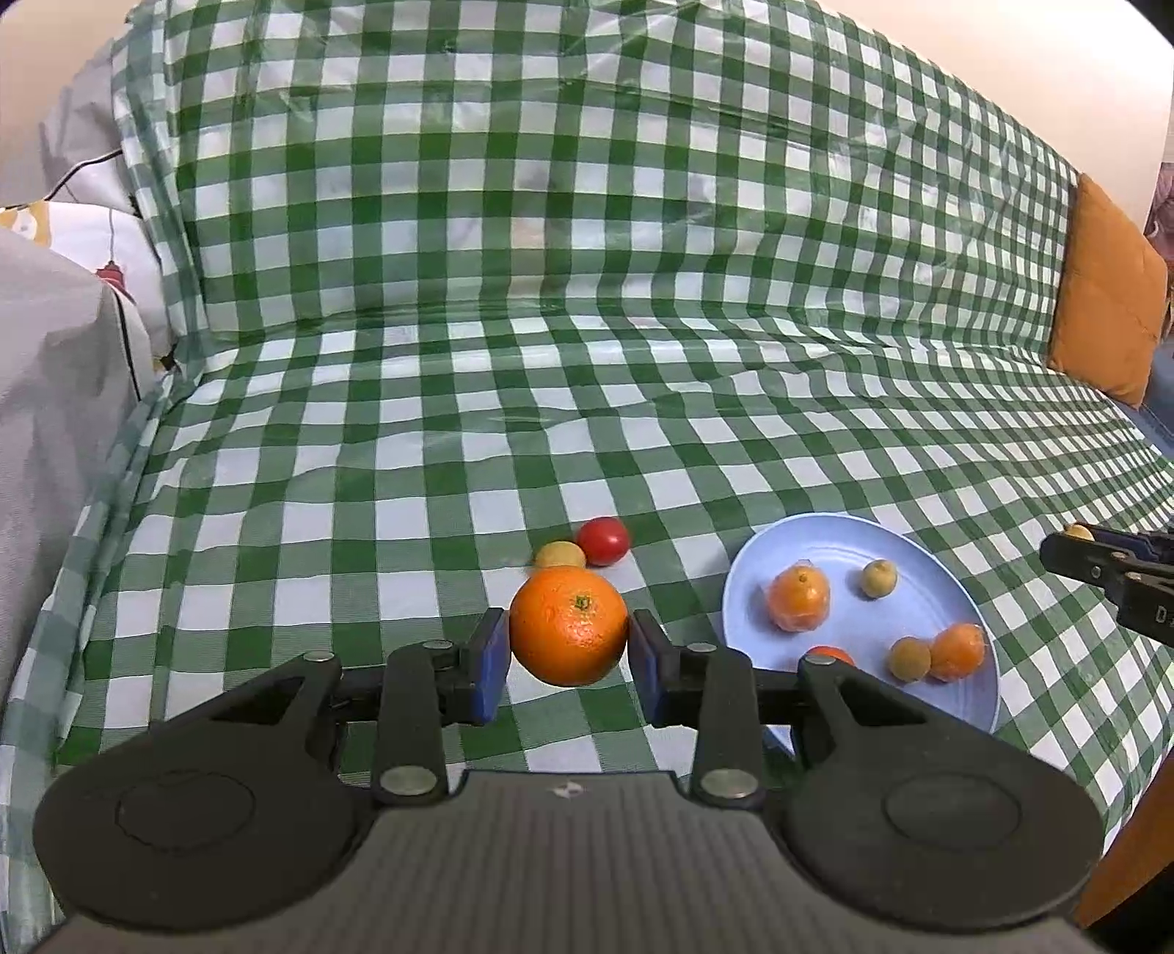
Q1. Which way, closer to the camera or farther from it, must the checked cloth at (499, 276) be carried to arrive at the light blue plate at (927, 601)?
A1. closer

Q2. If the light blue plate at (927, 601) were picked up and set down at the orange at (569, 617), which way would it have moved across the image: left or right?
A2. left

Q3. Is the checked cloth at (499, 276) to the left or right of the light blue plate at (927, 601) in the image?
A3. left

Q4. Along the camera's axes, how far is it from the light blue plate at (927, 601) to the red tomato at (605, 541) in each of left/right, up/down and forward/back? Use centimetres. Use signs: + is left and up and forward.
A4. [+23.1, +4.8, +0.4]

Q5. Tell me whether the checked cloth at (499, 276) needs to go down or up in the image to reach the orange at (569, 617).
A5. down

